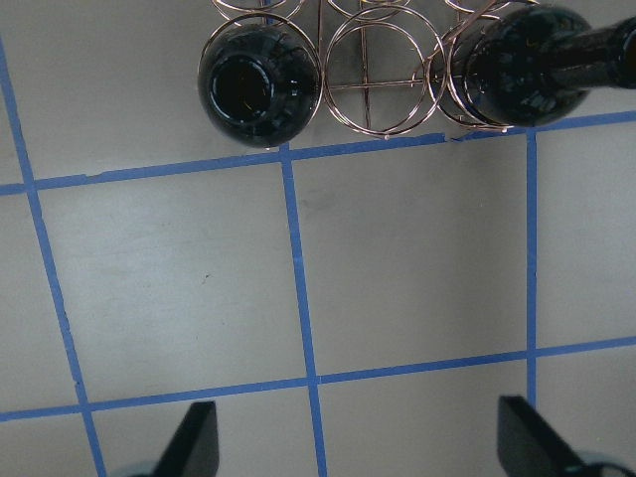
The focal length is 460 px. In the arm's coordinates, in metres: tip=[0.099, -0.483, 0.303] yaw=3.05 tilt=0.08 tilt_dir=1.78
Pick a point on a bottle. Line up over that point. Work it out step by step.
Bottle: pixel (259, 75)
Spot straight below the gripper: (325, 245)
Gap right in the picture ≈ -0.033 m
Gap up in the picture ≈ 0.117 m
Picture right, in the arm's axes = (cos(yaw), sin(yaw)) = (cos(3.05), sin(3.05)) = (-0.996, 0.091)
Picture up, in the arm's axes = (-sin(yaw), cos(yaw)) = (-0.091, -0.996)
Move = gap right · picture right + gap up · picture up = -0.033 · (-0.996, 0.091) + 0.117 · (-0.091, -0.996) = (0.022, -0.120) m
New position = tip + move = (0.099, -0.483) + (0.022, -0.120) = (0.121, -0.603) m
Distance to move = √(0.022² + (-0.120)²) = 0.122 m
Already lined up (within 0.02 m)? 0.122 ≥ 0.02, so no
